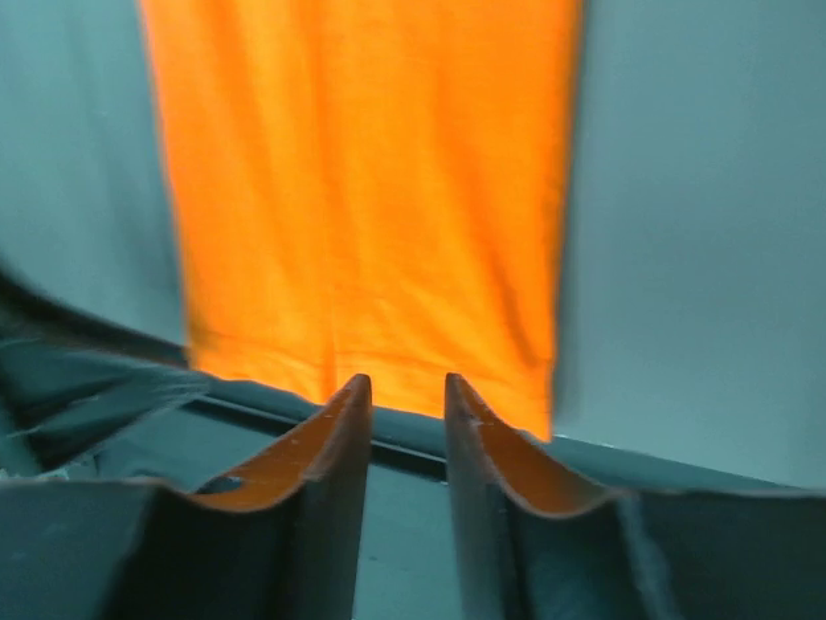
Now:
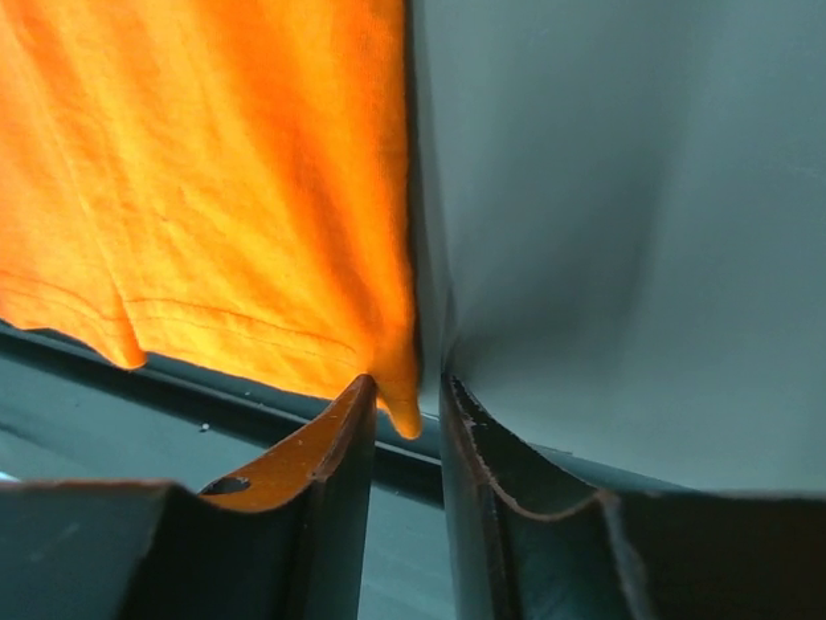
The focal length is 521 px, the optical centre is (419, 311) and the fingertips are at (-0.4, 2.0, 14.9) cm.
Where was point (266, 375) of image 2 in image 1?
[436, 404]
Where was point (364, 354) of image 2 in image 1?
[519, 383]
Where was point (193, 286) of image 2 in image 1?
[391, 342]
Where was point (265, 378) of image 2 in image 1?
[434, 407]
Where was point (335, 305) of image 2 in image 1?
[501, 350]
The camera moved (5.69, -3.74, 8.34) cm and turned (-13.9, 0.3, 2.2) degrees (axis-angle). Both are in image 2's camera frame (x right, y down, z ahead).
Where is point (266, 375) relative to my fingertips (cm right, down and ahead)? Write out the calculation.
In image 1: (436, 404)
Lens distortion: small
Corrected for the turn = (436, 404) rotated by (13.9, -0.3, -2.2) degrees = (434, 276)
Parallax in x = 434 - 266 = 168 px
Pixels from centre = 434 - 419 = 15 px
Depth = (focal length * move right - pixels from centre * move ahead) / parallax = (521 * 5.69 - 15 * 8.34) / 168 = (2964.49 - 125.1) / 168 = 2839.39 / 168 = 16.9 cm
Right of the camera = (x - centre x) * depth / focal length = (266 - 419) * 16.9 / 521 = -5.0 cm
Down from the camera = (y - centre y) * depth / focal length = (375 - 311) * 16.9 / 521 = 2.1 cm
From the fingertips = (right, down, depth) - fingertips = (-5.0, 2.1, 16.9) - (-0.4, 2.0, 14.9) = (-4.6, 0.1, 2.0) cm
Is that point where the fingertips would close? maybe
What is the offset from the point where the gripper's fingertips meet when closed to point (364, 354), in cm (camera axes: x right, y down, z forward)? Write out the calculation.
In image 1: (519, 383)
Lens distortion: small
Corrected for the turn = (519, 383) rotated by (13.9, -0.3, -2.2) degrees = (516, 252)
Parallax in x = 516 - 364 = 152 px
Pixels from centre = 516 - 419 = 97 px
Depth = (focal length * move right - pixels from centre * move ahead) / parallax = (521 * 5.69 - 97 * 8.34) / 152 = (2964.49 - 808.98) / 152 = 2155.51 / 152 = 14.2 cm
Right of the camera = (x - centre x) * depth / focal length = (364 - 419) * 14.2 / 521 = -1.5 cm
Down from the camera = (y - centre y) * depth / focal length = (354 - 311) * 14.2 / 521 = 1.2 cm
From the fingertips = (right, down, depth) - fingertips = (-1.5, 1.2, 14.2) - (-0.4, 2.0, 14.9) = (-1.1, -0.8, -0.7) cm
Is that point where the fingertips would close? maybe
